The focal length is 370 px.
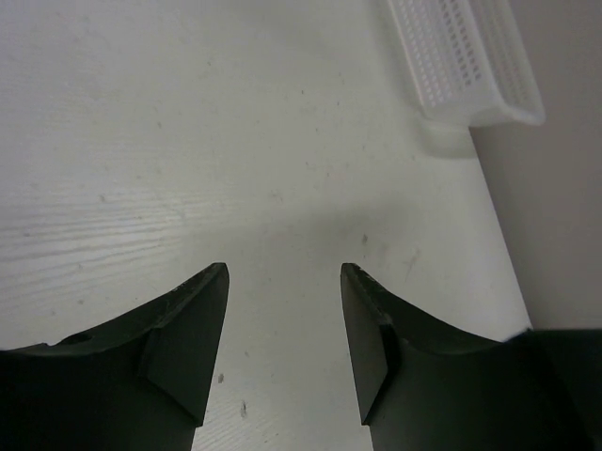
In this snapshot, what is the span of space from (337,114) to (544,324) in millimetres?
562

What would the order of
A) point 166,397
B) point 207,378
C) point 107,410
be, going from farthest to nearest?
point 207,378 > point 166,397 > point 107,410

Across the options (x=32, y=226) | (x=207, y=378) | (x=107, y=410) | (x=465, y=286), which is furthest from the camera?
(x=465, y=286)

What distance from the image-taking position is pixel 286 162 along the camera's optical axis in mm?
328

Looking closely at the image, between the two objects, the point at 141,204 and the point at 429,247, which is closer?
the point at 141,204

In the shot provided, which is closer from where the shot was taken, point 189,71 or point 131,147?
point 131,147

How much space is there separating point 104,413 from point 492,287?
0.596m

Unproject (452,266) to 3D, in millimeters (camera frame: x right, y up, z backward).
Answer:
(211, -47, -486)

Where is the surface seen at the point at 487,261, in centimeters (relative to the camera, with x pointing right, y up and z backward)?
(30.0, -4.8, -56.3)

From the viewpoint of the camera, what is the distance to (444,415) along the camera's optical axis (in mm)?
56

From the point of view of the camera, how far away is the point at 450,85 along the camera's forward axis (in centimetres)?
48.6

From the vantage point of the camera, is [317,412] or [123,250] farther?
[317,412]

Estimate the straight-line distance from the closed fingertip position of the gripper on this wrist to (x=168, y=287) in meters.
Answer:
0.114

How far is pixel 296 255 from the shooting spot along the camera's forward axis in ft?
1.017

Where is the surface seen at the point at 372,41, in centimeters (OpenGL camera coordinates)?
(10.5, 25.1, -48.4)

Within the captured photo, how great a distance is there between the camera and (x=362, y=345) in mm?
107

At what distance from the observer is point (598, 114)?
560 mm

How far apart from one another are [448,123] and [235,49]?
15.46 inches

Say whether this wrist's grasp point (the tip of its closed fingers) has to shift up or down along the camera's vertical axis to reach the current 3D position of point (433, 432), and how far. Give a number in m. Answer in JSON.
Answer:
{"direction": "down", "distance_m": 0.017}

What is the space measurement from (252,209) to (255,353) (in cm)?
10.9

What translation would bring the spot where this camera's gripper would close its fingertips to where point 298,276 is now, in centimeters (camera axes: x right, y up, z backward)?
(0.9, -2.2, -15.6)

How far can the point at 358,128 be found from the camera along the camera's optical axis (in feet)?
1.363

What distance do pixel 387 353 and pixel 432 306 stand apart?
0.385 metres

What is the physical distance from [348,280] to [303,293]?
17.7cm

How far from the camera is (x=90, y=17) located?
240mm

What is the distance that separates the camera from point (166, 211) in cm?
24.3

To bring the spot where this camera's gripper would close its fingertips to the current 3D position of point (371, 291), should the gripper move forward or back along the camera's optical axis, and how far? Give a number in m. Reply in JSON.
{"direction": "back", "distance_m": 0.041}
